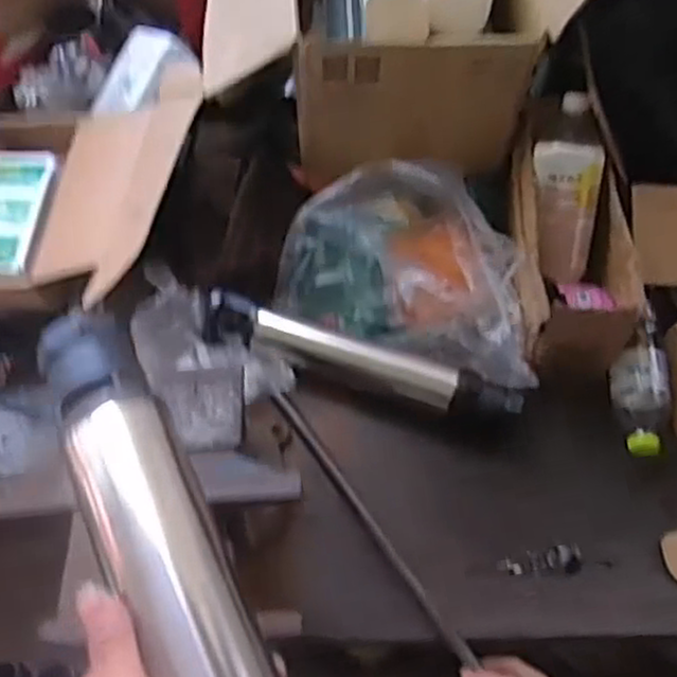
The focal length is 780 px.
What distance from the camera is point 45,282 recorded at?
983mm

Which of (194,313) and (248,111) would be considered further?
(248,111)

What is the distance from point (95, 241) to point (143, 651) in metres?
0.667

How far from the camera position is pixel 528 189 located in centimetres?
90.6

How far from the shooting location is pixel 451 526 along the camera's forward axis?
2.770 feet

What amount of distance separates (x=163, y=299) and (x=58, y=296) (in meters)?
0.175

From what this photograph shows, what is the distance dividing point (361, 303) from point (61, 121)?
0.495 metres

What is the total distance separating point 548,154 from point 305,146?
285mm

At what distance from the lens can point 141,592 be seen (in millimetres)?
384

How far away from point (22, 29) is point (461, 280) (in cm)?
72.0

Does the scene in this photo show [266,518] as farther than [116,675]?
Yes

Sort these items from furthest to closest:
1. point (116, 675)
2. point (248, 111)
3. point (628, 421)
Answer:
point (248, 111), point (628, 421), point (116, 675)

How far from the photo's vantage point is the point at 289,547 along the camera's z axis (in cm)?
82.3

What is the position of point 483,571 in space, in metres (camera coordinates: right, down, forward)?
(0.156, 0.250, 0.831)

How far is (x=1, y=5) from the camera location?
106.1 centimetres

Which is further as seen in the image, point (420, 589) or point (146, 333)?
point (146, 333)

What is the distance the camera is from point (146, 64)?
1100 mm

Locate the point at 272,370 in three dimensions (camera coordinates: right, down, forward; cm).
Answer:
(-7.5, 3.7, 89.7)

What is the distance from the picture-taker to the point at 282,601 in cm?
80.2

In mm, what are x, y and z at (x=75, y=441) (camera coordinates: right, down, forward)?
(-144, 57, 432)

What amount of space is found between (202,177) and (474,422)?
16.67 inches

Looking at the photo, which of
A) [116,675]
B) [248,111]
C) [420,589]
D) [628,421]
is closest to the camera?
[116,675]

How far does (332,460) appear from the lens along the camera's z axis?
2.854ft
